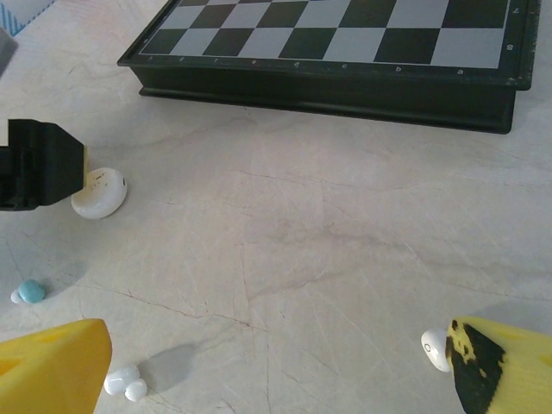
Hit the wireless bluetooth earbuds seen at (125, 381) sideways toward the farthest side edge of the frame. Which way is that, right or left?

Right.

If this photo were mirrored by mistake, on which side of the light blue earbud seen at (30, 292) would the wireless bluetooth earbuds seen at (125, 381) appear, right or left?

Left.

